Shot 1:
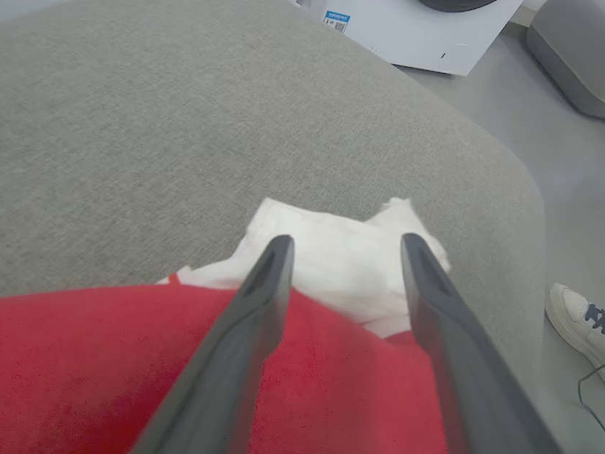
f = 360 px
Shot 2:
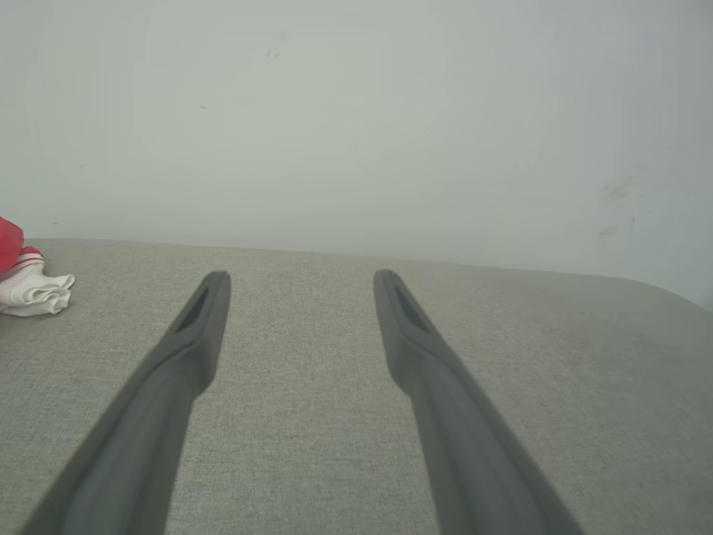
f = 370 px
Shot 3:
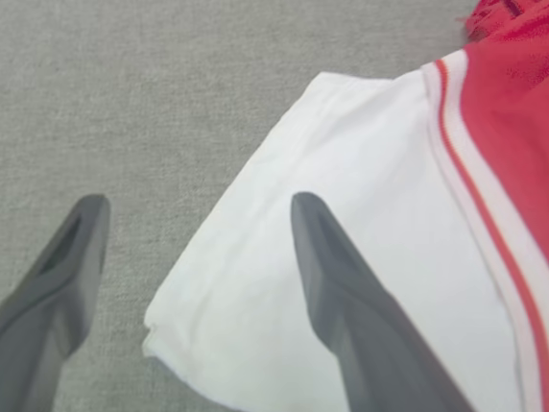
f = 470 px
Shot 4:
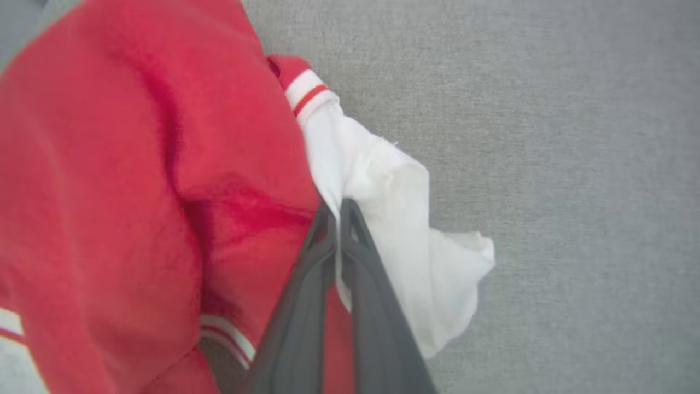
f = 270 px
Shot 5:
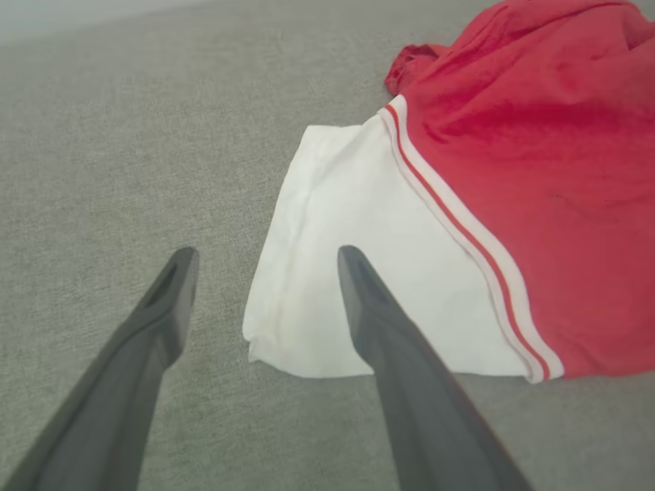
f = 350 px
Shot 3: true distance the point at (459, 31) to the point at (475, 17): 0.9 centimeters
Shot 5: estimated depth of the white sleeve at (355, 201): 19.3 centimeters
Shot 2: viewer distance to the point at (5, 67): 46.7 centimeters
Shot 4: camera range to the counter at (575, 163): 14.9 centimeters
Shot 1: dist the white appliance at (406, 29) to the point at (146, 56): 109.3 centimeters
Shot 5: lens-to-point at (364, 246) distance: 18.4 centimeters
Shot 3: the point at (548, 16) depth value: 20.2 centimeters
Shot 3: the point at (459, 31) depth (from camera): 23.9 centimeters
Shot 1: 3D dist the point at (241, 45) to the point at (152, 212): 20.8 centimeters
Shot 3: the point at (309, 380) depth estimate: 15.3 centimeters
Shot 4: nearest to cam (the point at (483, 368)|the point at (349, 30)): the point at (483, 368)
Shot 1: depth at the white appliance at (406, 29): 112.6 centimeters
